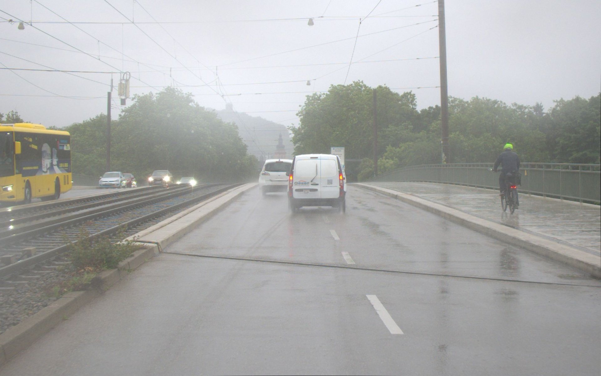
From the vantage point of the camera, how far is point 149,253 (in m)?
17.0

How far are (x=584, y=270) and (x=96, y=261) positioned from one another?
23.5 feet

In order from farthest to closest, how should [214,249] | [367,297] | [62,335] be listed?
[214,249], [367,297], [62,335]

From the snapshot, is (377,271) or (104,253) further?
(377,271)

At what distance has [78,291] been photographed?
39.7ft

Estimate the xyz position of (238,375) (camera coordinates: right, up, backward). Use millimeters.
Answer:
(-449, -1432, -8098)

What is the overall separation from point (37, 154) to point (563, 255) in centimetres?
2707

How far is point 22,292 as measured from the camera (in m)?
13.1

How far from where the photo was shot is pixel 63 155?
45896 mm

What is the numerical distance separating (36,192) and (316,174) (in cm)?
1426

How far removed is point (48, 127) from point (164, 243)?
26815mm

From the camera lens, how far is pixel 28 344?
876 cm

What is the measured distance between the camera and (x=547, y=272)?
15735mm

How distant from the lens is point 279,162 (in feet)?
152

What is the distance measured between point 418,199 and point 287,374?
31719mm

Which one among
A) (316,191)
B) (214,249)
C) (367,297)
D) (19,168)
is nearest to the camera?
(367,297)

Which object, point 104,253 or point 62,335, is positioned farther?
point 104,253

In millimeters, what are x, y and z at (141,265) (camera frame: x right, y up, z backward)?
(-2283, -1175, -15599)

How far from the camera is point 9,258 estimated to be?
56.9 ft

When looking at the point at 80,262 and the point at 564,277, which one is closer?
the point at 80,262

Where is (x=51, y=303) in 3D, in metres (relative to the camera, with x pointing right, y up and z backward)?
(-2.66, -1.27, -11.55)

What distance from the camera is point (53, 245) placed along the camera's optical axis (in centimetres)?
2070

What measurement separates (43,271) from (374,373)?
8340mm
